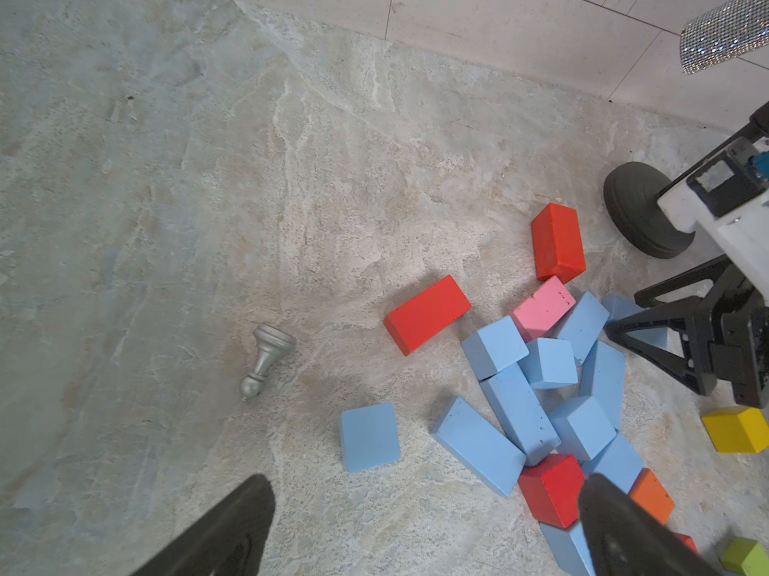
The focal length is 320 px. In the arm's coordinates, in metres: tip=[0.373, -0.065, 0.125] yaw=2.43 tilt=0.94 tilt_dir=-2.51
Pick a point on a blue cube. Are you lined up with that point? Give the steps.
Blue cube: at (368, 430)
Where the gripper would land if lowered straight down: (371, 473)
Error right in the image ~ -0.008 m
Error up in the image ~ 0.020 m
Image right, in the arm's axes = (cos(yaw), sin(yaw)) = (cos(2.43), sin(2.43)) = (-0.757, 0.653)
Image up, in the arm's axes = (-sin(yaw), cos(yaw)) = (-0.653, -0.757)
Move = error right * image right + error up * image up = -0.008 * (-0.757, 0.653) + 0.020 * (-0.653, -0.757) = (-0.007, -0.020) m
New position = tip + move = (0.373, -0.065) + (-0.007, -0.020) = (0.366, -0.085) m
Length of the move = sqrt((-0.007)**2 + (-0.020)**2) = 0.021 m
Lined up (within 0.02 m)? 0.021 >= 0.02, so no
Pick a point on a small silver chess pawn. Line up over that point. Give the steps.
Small silver chess pawn: at (275, 342)
Where the gripper would land if lowered straight down: (371, 473)
Error right in the image ~ -0.062 m
Error up in the image ~ 0.063 m
Image right, in the arm's axes = (cos(yaw), sin(yaw)) = (cos(2.43), sin(2.43)) = (-0.757, 0.653)
Image up, in the arm's axes = (-sin(yaw), cos(yaw)) = (-0.653, -0.757)
Move = error right * image right + error up * image up = -0.062 * (-0.757, 0.653) + 0.063 * (-0.653, -0.757) = (0.006, -0.088) m
New position = tip + move = (0.373, -0.065) + (0.006, -0.088) = (0.379, -0.153) m
Length of the move = sqrt(0.006**2 + (-0.088)**2) = 0.088 m
Lined up before moving (within 0.02 m)? 0.088 >= 0.02, so no
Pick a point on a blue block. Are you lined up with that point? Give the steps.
Blue block: at (471, 438)
Where the gripper would land if lowered straight down: (371, 473)
Error right in the image ~ 0.059 m
Error up in the image ~ 0.018 m
Image right, in the arm's axes = (cos(yaw), sin(yaw)) = (cos(2.43), sin(2.43)) = (-0.757, 0.653)
Image up, in the arm's axes = (-sin(yaw), cos(yaw)) = (-0.653, -0.757)
Move = error right * image right + error up * image up = 0.059 * (-0.757, 0.653) + 0.018 * (-0.653, -0.757) = (-0.056, 0.025) m
New position = tip + move = (0.373, -0.065) + (-0.056, 0.025) = (0.317, -0.040) m
Length of the move = sqrt((-0.056)**2 + 0.025**2) = 0.061 m
Lined up (within 0.02 m)? 0.061 >= 0.02, so no
